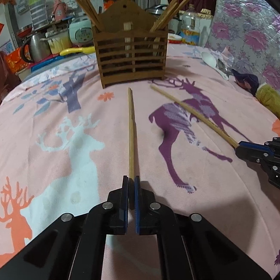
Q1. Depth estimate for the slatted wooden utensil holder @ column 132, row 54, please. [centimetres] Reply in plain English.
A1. The slatted wooden utensil holder @ column 132, row 54 sits 21.9 cm from the camera.

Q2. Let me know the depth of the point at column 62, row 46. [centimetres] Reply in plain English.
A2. The depth of the point at column 62, row 46 is 59.3 cm.

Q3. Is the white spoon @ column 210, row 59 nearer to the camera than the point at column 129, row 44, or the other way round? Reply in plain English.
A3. For the point at column 129, row 44 versus the white spoon @ column 210, row 59, closer to the camera is the point at column 129, row 44.

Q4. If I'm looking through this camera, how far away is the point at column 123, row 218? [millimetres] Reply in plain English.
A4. The point at column 123, row 218 appears at a camera distance of 69 mm.

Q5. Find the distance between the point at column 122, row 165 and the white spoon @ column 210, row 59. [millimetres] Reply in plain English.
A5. The Euclidean distance from the point at column 122, row 165 to the white spoon @ column 210, row 59 measures 522 mm.

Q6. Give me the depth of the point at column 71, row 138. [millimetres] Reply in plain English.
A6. Along the camera's viewing axis, the point at column 71, row 138 is 163 mm out.

